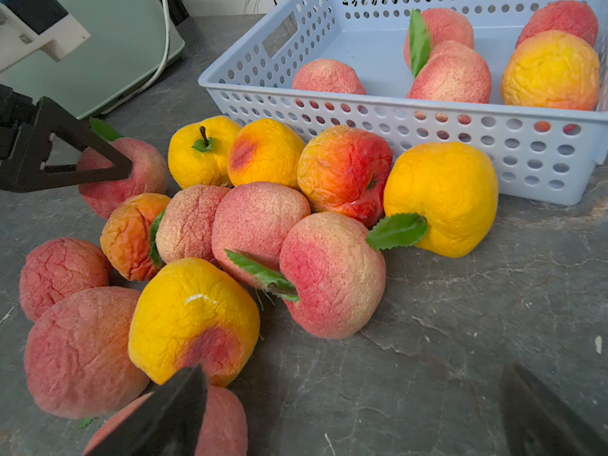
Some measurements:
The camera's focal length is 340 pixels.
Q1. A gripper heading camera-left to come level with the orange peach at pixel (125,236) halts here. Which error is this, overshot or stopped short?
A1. Stopped short.

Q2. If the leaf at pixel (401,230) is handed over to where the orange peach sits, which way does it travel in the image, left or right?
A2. Left.

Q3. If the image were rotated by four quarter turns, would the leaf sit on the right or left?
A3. Right.

